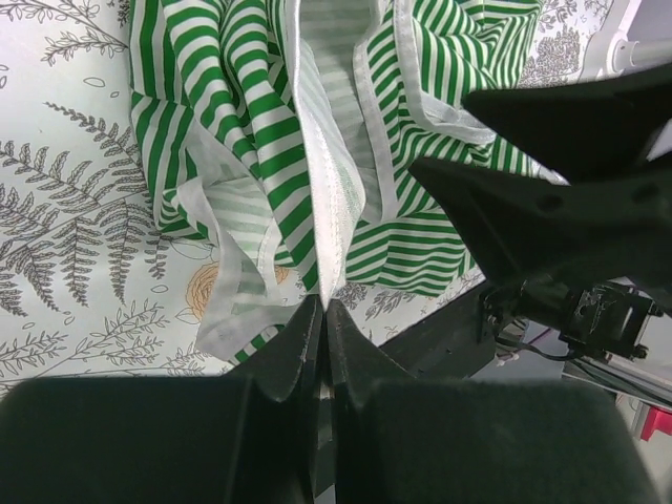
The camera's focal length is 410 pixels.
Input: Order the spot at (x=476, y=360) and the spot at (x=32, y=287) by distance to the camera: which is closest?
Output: The spot at (x=32, y=287).
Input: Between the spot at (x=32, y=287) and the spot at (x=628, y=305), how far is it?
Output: 524 mm.
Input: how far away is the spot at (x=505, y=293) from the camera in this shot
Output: 509 mm.
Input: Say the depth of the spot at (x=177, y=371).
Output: 254 mm.
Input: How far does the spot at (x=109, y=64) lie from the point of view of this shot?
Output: 188 mm.
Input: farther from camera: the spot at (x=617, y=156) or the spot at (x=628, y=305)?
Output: The spot at (x=628, y=305).
